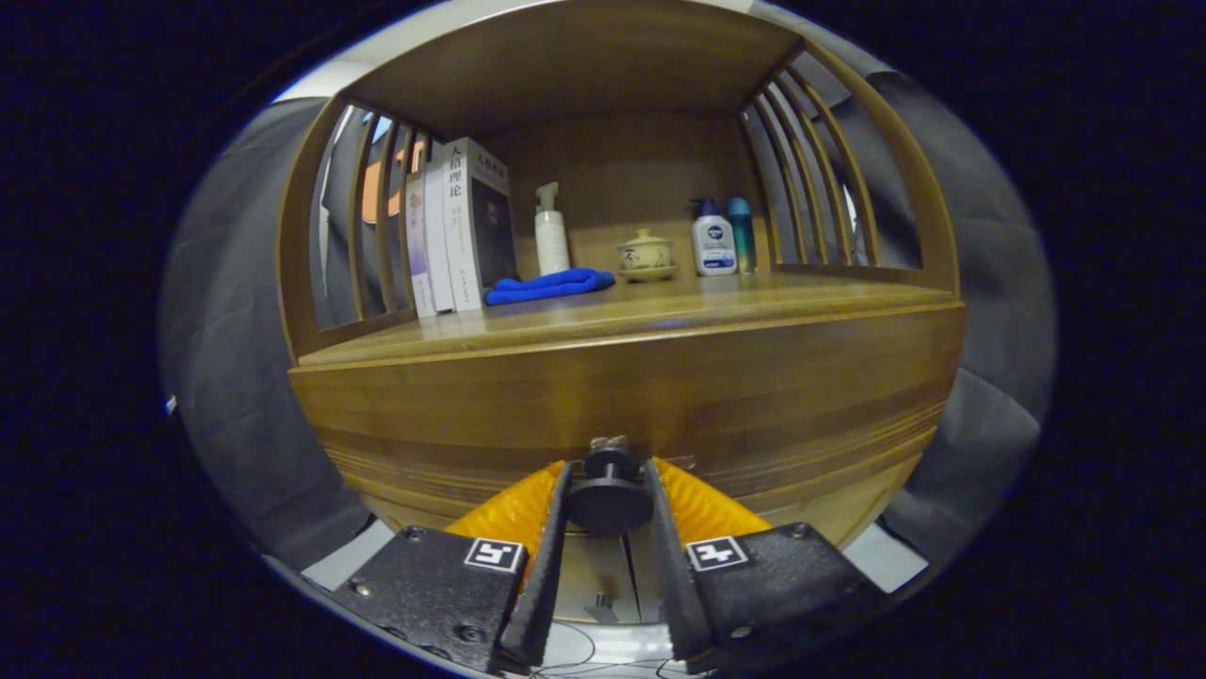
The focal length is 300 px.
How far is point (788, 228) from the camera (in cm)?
35.7
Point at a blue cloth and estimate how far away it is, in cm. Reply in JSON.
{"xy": [576, 281], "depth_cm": 32.5}
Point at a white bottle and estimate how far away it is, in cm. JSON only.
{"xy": [550, 227], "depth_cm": 39.4}
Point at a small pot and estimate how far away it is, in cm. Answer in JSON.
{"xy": [646, 251], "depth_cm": 37.1}
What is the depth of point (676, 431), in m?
0.131
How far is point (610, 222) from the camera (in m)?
0.428
